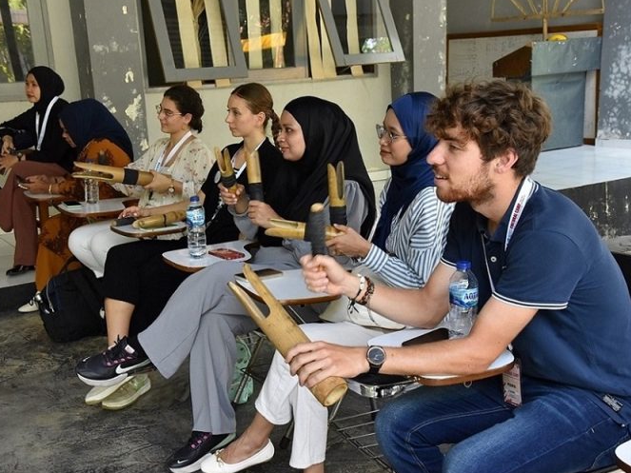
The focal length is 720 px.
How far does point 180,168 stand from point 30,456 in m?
1.48

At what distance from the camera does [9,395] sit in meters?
3.04

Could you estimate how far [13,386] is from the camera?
10.2 feet

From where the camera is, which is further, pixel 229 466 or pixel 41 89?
pixel 41 89

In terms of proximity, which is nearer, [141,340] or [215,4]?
[141,340]

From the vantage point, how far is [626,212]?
5777 mm

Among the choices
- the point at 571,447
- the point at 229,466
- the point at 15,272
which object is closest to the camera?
the point at 571,447

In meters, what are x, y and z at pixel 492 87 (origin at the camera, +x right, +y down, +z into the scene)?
(0.40, -0.33, 1.61)

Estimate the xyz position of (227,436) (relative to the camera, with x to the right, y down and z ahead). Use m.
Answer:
(-0.30, 0.68, 2.42)

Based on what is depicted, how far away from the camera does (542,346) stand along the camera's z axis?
5.27 ft

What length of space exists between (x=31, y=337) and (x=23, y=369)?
425mm

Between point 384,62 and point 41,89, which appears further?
point 384,62

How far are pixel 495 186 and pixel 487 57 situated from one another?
27.7ft

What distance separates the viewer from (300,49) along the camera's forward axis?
20.1ft

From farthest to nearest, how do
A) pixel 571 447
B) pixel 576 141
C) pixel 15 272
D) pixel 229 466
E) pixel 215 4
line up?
1. pixel 576 141
2. pixel 215 4
3. pixel 15 272
4. pixel 229 466
5. pixel 571 447

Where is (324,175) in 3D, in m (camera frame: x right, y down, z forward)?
(0.03, -0.23, 2.71)

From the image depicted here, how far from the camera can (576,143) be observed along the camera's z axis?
8.36m

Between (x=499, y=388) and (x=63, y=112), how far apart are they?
306 cm

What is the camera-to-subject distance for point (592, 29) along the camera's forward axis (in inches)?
329

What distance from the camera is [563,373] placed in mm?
1601

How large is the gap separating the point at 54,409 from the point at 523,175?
2162 millimetres

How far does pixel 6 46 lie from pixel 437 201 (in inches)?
172

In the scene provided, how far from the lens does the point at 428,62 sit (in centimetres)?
618
